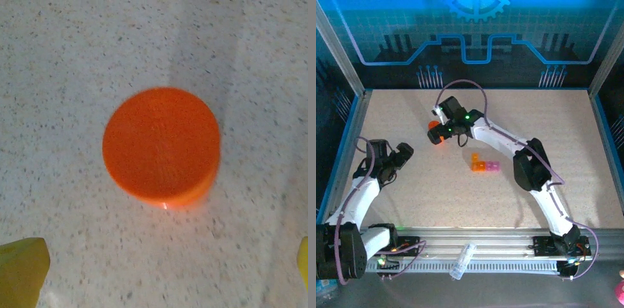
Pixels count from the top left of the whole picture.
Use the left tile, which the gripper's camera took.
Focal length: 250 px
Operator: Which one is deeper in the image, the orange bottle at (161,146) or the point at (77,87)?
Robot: It's the point at (77,87).
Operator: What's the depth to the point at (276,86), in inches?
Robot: Roughly 8.4 in from the viewpoint.
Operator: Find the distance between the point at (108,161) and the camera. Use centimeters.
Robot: About 10.7 cm from the camera.
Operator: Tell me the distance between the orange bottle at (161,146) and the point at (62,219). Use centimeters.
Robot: 15.3 cm or so.
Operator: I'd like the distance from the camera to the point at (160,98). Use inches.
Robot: Close to 4.3 in.
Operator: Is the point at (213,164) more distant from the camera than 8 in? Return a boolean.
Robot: False
